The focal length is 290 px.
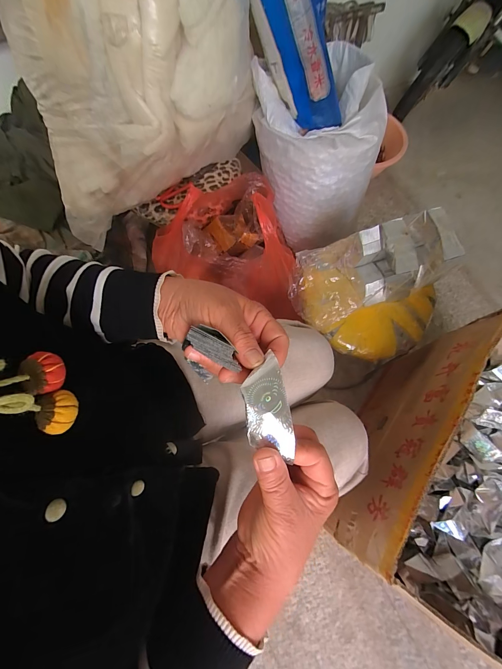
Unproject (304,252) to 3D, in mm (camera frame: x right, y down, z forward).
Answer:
(106, -162, 577)

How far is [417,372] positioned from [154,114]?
0.710 metres

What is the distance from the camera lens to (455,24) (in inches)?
40.39

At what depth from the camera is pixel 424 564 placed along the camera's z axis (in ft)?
1.383

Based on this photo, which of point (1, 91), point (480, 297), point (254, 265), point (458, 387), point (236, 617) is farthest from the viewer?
point (480, 297)

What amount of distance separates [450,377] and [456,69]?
54.91 inches

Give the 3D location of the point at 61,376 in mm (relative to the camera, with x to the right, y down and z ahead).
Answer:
(-131, 29, 201)

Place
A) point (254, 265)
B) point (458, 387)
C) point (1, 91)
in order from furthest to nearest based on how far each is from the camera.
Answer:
point (1, 91) > point (254, 265) > point (458, 387)

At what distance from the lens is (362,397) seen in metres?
0.876

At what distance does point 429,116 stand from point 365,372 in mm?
1195

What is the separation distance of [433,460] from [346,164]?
0.609 m

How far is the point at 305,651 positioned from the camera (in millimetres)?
671

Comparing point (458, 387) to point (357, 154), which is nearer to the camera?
point (458, 387)

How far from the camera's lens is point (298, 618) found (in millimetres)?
689

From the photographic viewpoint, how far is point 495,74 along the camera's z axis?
1321 mm

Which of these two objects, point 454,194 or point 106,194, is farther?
point 454,194

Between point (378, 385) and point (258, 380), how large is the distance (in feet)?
2.362

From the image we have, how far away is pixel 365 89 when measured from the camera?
65.8 centimetres

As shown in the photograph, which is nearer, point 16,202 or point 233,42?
point 233,42

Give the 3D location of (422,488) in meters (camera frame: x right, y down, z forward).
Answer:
(0.229, 0.207, 0.390)

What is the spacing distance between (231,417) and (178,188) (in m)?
0.603

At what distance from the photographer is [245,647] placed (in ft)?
0.709

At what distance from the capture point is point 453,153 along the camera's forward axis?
1241 mm
